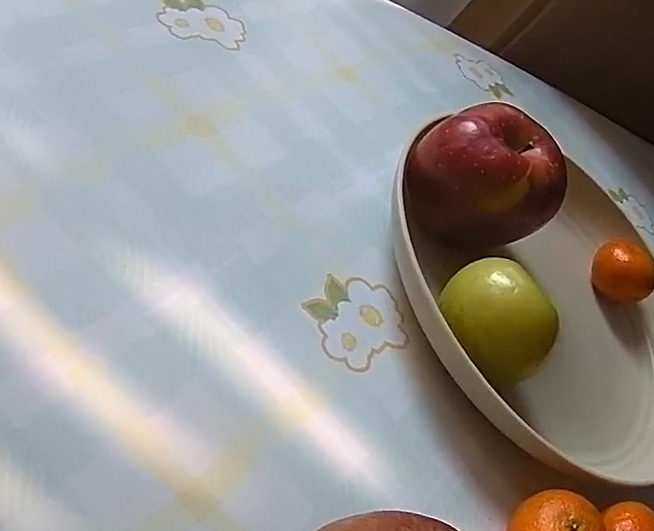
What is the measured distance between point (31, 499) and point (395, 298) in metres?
0.17

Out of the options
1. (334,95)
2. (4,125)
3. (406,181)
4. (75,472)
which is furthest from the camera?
(334,95)

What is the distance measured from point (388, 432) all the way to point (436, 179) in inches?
4.09

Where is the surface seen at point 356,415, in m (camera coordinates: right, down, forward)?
(0.010, 0.052, 0.249)

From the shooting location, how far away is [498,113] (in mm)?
301

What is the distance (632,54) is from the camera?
53.8 cm

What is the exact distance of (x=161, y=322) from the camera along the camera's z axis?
22.9 centimetres

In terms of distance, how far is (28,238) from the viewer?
219 millimetres

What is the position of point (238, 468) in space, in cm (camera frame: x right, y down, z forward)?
(-2.7, 6.1, 21.3)

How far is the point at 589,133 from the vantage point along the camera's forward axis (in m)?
0.51

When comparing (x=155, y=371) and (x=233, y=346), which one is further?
(x=233, y=346)

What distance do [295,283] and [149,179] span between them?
2.60 inches

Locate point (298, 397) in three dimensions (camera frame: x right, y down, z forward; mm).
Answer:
(-10, 44, 240)

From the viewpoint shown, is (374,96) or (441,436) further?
(374,96)

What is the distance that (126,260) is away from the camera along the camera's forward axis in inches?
9.24

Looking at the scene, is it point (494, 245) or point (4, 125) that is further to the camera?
point (494, 245)

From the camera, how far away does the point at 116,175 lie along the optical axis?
0.25 m

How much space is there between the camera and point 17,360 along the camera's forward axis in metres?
0.19

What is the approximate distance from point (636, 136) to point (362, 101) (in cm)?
31.9

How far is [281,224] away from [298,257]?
0.62 inches

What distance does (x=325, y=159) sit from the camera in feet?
1.05

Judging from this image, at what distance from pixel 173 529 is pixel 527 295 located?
148 millimetres

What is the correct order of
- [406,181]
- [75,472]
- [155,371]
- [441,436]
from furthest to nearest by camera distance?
[406,181] > [441,436] > [155,371] > [75,472]
